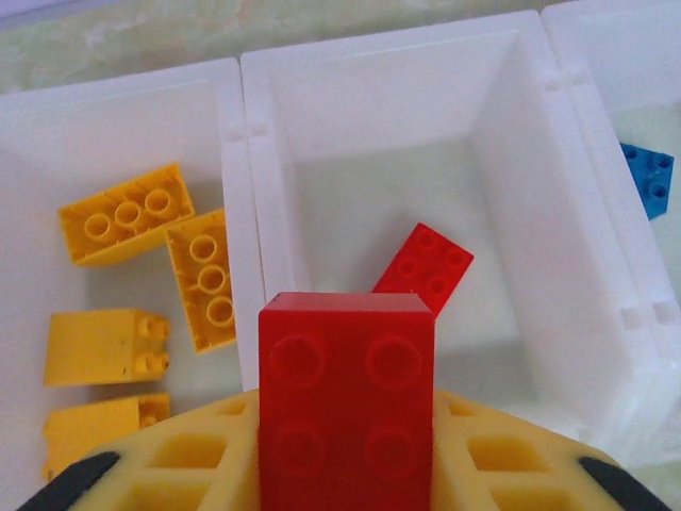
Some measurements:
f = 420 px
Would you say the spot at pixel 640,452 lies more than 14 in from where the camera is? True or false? False.
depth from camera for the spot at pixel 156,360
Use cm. 19.7 cm.
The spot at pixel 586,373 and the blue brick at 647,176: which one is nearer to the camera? The spot at pixel 586,373.
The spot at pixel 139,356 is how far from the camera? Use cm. 18.4 cm.
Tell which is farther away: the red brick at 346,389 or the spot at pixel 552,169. The spot at pixel 552,169.
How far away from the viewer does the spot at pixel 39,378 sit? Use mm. 180 mm.
